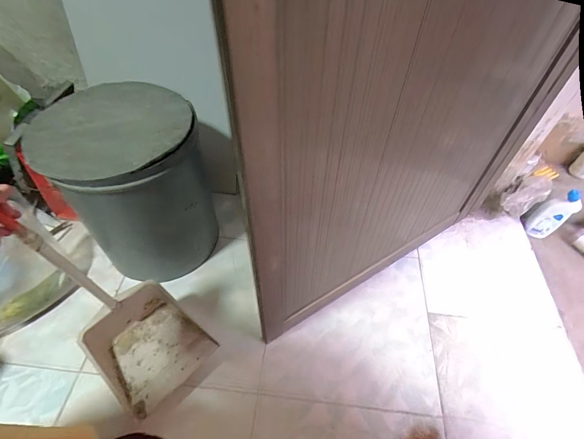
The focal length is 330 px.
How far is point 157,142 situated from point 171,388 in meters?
0.607

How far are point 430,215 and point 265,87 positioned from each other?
0.774 metres

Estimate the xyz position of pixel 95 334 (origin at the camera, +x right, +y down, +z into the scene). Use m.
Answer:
(-0.536, 0.313, 0.904)

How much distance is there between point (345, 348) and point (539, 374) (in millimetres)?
565

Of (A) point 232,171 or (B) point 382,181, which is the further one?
(A) point 232,171

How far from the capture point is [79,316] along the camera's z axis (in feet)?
3.364

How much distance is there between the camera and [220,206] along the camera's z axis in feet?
4.238

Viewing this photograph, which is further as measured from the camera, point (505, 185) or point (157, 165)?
point (505, 185)

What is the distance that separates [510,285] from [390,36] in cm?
104.7

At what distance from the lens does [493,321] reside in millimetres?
1047

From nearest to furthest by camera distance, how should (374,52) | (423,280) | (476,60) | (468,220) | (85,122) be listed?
(374,52), (476,60), (85,122), (423,280), (468,220)

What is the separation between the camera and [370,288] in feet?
3.612

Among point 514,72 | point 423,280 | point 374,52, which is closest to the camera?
point 374,52

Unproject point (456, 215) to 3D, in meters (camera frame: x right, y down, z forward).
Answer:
(0.601, -0.014, 1.215)

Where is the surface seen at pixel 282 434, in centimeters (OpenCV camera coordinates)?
(-2.4, 54.6, 84.3)

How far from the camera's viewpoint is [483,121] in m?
0.836

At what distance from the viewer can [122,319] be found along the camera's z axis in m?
0.918

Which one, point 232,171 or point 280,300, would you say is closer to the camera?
point 280,300

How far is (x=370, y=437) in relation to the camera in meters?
0.848

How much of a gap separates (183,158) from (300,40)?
0.557 m

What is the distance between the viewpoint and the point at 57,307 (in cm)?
102.6

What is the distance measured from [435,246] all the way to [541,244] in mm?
422

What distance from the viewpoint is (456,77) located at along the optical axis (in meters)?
0.616
